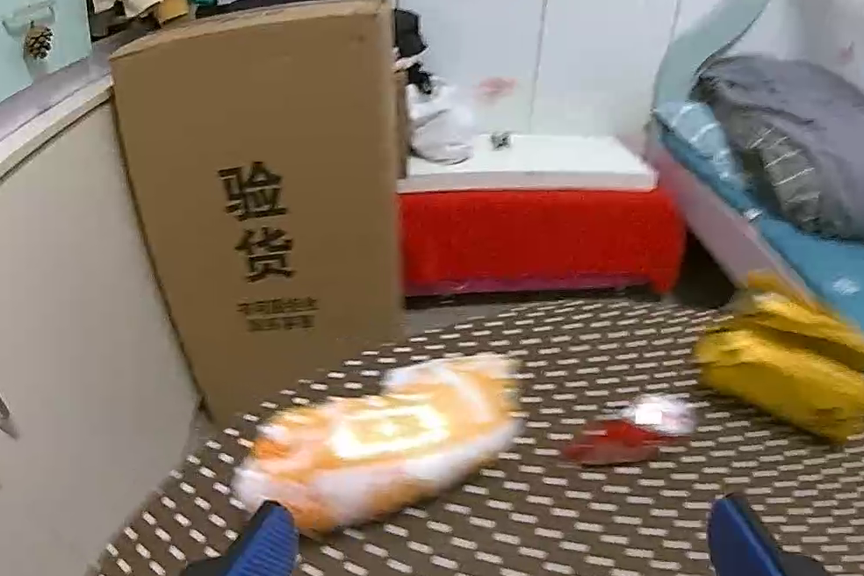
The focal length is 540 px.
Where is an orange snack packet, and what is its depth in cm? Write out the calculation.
Position in the image: (381, 440)
Edges: (363, 396), (401, 507)
Size in pixels = sqrt((401 - 363)^2 + (507 - 396)^2) = 117 px
Physical size: about 4.4 cm
Depth = focal length * physical size / size in pixels = 540 * 4.4 / 117 = 20.3 cm
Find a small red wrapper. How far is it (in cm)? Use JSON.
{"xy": [623, 430], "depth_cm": 21.9}
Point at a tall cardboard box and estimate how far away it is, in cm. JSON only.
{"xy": [267, 180], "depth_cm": 77.0}
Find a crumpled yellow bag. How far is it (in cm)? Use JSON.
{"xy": [785, 361], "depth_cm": 23.6}
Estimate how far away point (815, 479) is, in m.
0.233
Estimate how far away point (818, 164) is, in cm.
100.3
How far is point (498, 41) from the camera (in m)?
1.318
